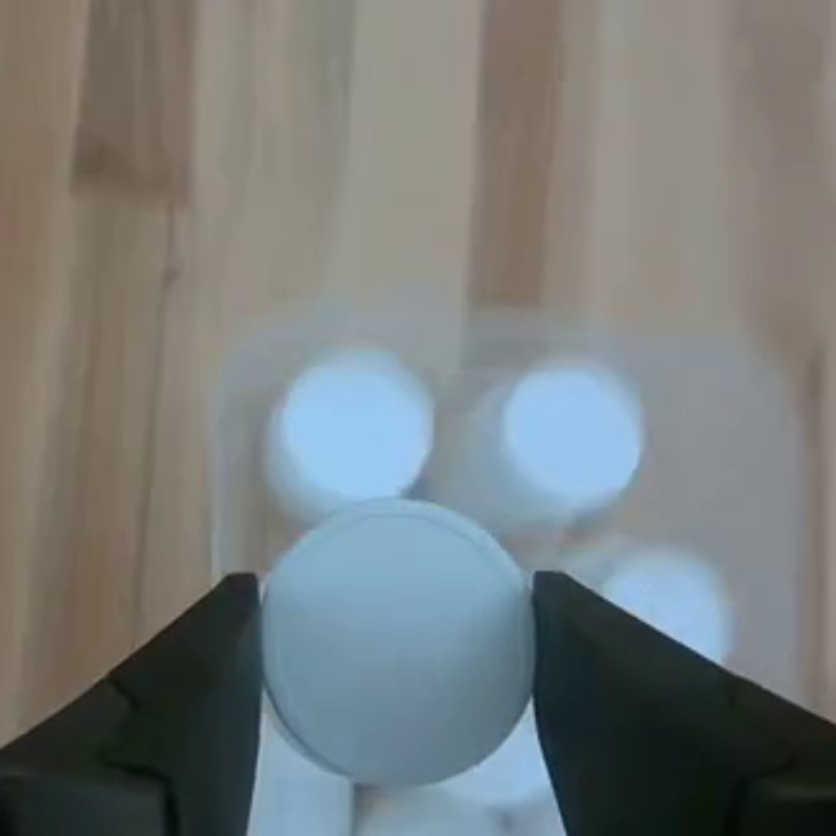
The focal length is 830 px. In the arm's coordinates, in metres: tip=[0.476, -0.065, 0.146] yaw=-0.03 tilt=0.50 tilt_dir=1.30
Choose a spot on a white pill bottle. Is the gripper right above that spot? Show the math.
White pill bottle: pixel (396, 641)
Where the gripper would land: (396, 605)
Offset right in the image ≈ -0.002 m
Offset up in the image ≈ -0.004 m
Image right, in the arm's axes = (cos(yaw), sin(yaw)) = (cos(-0.03), sin(-0.03)) = (1.000, -0.030)
Image up, in the arm's axes = (-sin(yaw), cos(yaw)) = (0.030, 1.000)
Move = offset right · image right + offset up · image up = -0.002 · (1.000, -0.030) + (-0.004) · (0.030, 1.000) = (-0.002, -0.004) m
Goal = tip + move = (0.476, -0.065) + (-0.002, -0.004) = (0.474, -0.069) m
Length of the move = √((-0.002)² + (-0.004)²) = 0.004 m
Lined up (within 0.02 m)? 0.004 < 0.02, so yes
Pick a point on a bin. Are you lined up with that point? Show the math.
Bin: pixel (776, 406)
Where the gripper would land: (396, 605)
Offset right in the image ≈ 0.168 m
Offset up in the image ≈ 0.061 m
Image right, in the arm's axes = (cos(yaw), sin(yaw)) = (cos(-0.03), sin(-0.03)) = (1.000, -0.030)
Image up, in the arm's axes = (-sin(yaw), cos(yaw)) = (0.030, 1.000)
Move = offset right · image right + offset up · image up = 0.168 · (1.000, -0.030) + 0.061 · (0.030, 1.000) = (0.170, 0.056) m
Goal = tip + move = (0.476, -0.065) + (0.170, 0.056) = (0.646, -0.009) m
Length of the move = √(0.170² + 0.056²) = 0.179 m
Lined up (within 0.02 m)? 0.179 ≥ 0.02, so no
